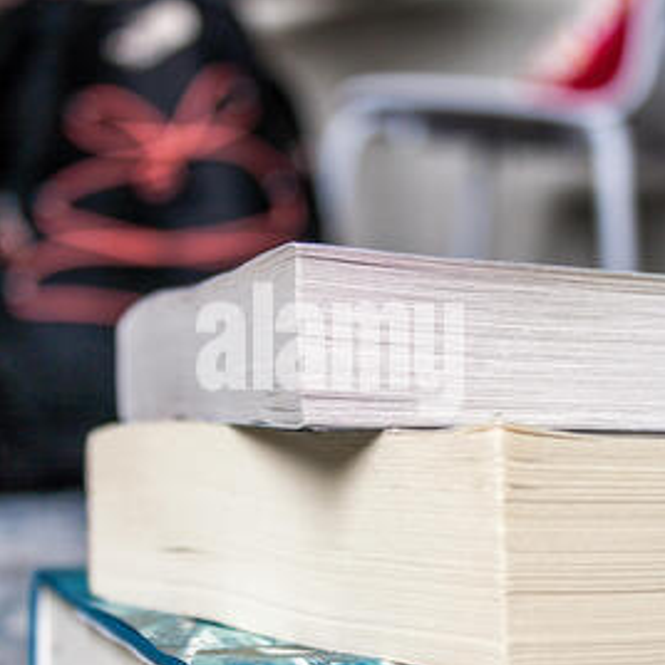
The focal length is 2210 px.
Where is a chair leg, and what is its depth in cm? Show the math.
Pixel: (616, 197)
Edge pixels: (611, 127), (621, 269)
Apparent size = sqrt((621 - 611)^2 + (269 - 127)^2) = 142 px
True size ≈ 19.0 cm
Depth = focal length * true size / apparent size = 2210 * 19.0 / 142 = 295.7 cm
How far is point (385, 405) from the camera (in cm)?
159.8
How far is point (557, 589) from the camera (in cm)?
156.1
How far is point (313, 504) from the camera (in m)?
1.649
